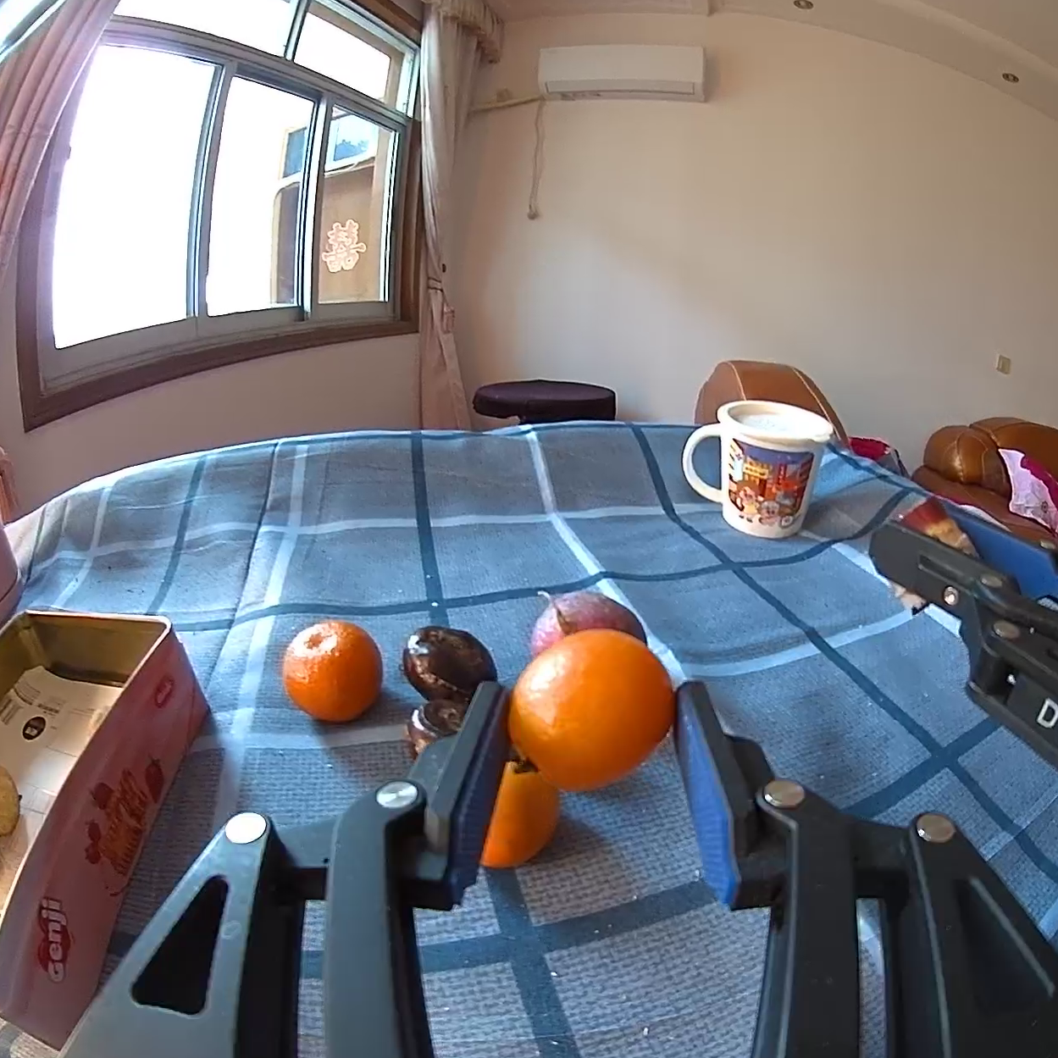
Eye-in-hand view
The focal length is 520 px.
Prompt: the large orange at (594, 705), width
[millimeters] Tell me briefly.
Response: The large orange at (594, 705) is roughly 35 millimeters across.

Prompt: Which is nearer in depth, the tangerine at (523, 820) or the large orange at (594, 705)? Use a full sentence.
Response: When the tangerine at (523, 820) and the large orange at (594, 705) are compared by distance to the camera, the closer is the large orange.

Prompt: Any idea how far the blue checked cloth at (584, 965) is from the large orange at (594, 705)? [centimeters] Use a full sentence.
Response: Between the blue checked cloth at (584, 965) and the large orange at (594, 705), the distance is 9.3 centimeters.

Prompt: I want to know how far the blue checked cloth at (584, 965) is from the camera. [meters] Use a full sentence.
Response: The distance between the lens and the blue checked cloth at (584, 965) is 0.121 meters.

